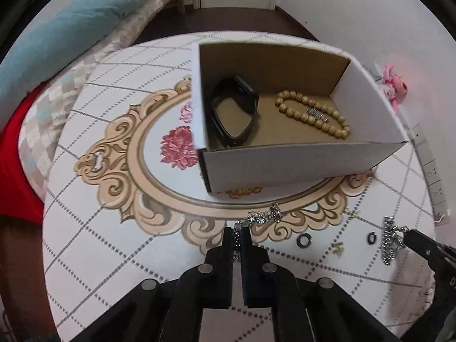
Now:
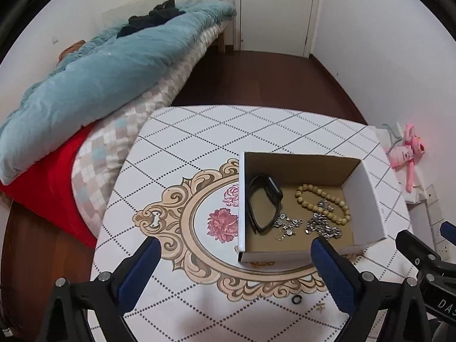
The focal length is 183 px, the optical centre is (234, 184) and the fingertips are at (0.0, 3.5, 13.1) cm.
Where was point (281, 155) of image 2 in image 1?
[248, 45]
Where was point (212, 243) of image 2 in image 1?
[169, 172]
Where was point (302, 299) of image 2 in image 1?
[311, 239]
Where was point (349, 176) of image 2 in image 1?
[338, 81]
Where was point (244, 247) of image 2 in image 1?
[204, 144]
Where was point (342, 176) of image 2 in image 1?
[329, 83]
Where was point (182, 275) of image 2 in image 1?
[133, 228]
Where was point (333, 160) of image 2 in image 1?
[317, 56]
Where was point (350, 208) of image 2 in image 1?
[347, 119]
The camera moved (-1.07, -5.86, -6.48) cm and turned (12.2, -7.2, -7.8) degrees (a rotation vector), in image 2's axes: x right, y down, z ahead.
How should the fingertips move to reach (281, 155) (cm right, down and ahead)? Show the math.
Same point in image 1: (248, 45)
Lens distortion: too large to triangulate
Estimated depth: about 21.6 cm
Right of the camera: about 5.7 cm
Down from the camera: about -3.6 cm
From the fingertips = (right, down, depth) - fingertips = (5.7, -3.6, 21.6) - (0.0, 3.5, 13.1) = (5.7, -7.1, 8.5) cm
If I closed now, would that point be between the fingertips? no
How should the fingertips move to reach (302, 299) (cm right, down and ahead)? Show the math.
Same point in image 1: (311, 239)
Lens distortion: too large to triangulate
Estimated depth: about 18.6 cm
Right of the camera: about 8.5 cm
Down from the camera: about 14.4 cm
From the fingertips = (right, down, depth) - fingertips = (8.5, 14.4, 18.6) - (0.0, 3.5, 13.1) = (8.5, 10.9, 5.5) cm
If I closed now, would that point be between the fingertips? no
